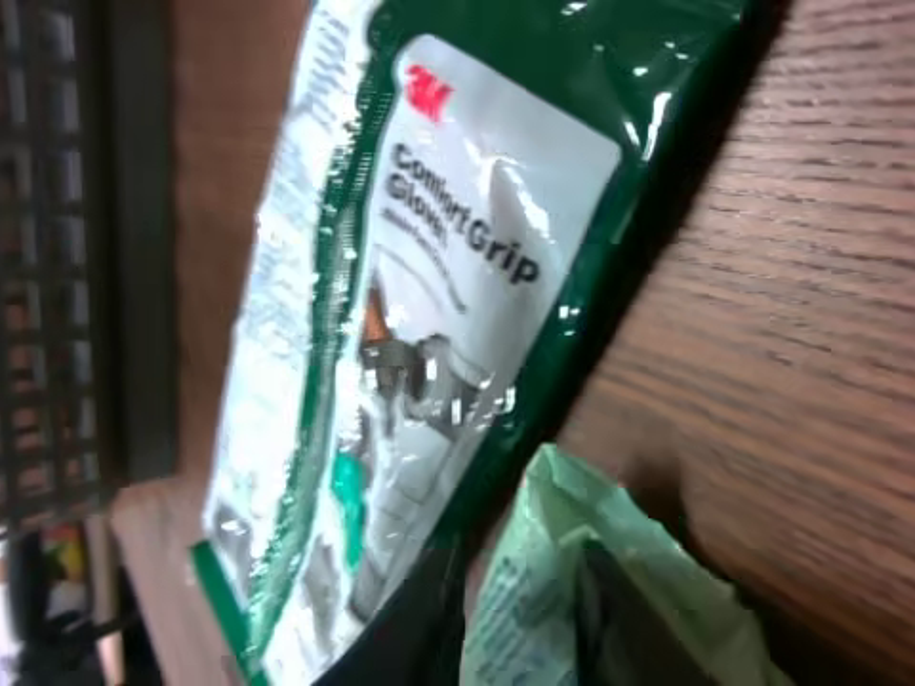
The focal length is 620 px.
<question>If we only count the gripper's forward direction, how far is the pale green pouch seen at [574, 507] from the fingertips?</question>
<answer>0.6 centimetres</answer>
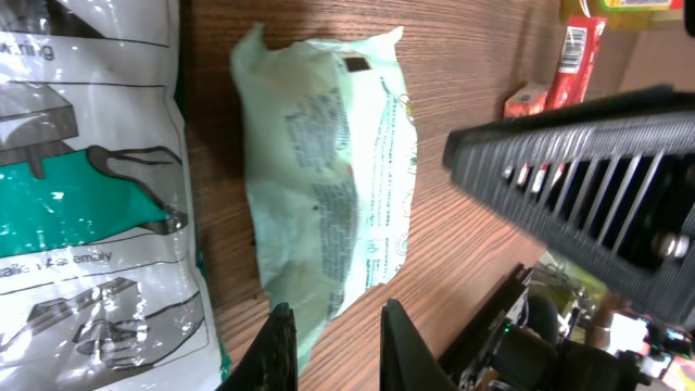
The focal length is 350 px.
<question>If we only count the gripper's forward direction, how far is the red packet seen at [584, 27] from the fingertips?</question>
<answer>21.7 centimetres</answer>
